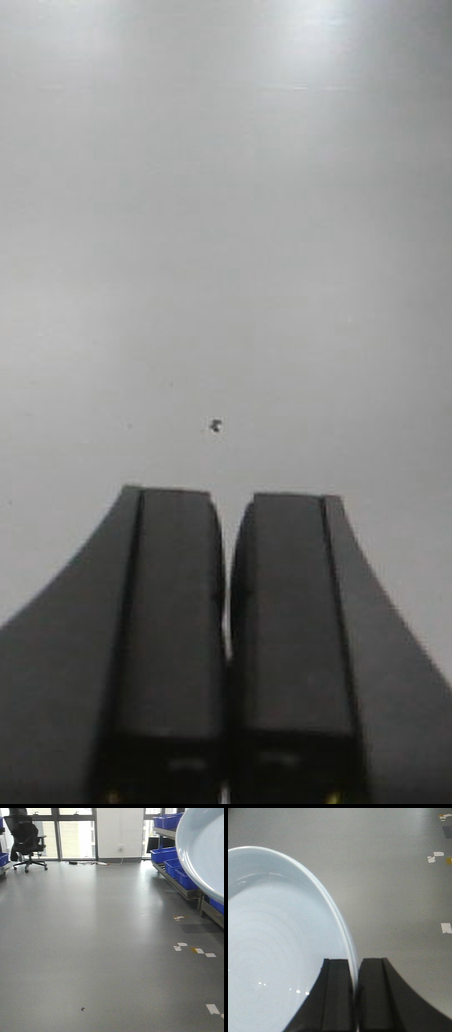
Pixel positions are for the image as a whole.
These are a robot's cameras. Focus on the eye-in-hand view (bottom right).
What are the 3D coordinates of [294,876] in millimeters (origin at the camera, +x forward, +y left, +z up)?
(143, 28, 26)

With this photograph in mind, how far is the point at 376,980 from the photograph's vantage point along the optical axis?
0.097m

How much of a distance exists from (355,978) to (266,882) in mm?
95

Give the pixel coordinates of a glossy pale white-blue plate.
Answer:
(266, 948)

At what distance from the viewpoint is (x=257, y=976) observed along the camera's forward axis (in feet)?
0.538

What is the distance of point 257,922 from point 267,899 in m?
0.019

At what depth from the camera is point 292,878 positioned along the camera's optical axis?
145mm

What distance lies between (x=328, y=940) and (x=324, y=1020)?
2.63 inches

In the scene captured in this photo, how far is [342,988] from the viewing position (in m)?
0.091

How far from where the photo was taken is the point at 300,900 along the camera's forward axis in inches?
5.84

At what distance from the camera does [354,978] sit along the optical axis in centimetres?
10.3

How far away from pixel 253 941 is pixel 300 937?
1.49 inches

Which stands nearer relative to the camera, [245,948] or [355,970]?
[355,970]

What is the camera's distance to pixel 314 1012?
0.259 ft

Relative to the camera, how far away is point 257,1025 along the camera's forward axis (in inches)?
6.20

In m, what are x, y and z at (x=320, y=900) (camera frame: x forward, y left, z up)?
(0.138, 0.011, 0.012)

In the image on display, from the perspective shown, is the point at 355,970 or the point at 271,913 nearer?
the point at 355,970
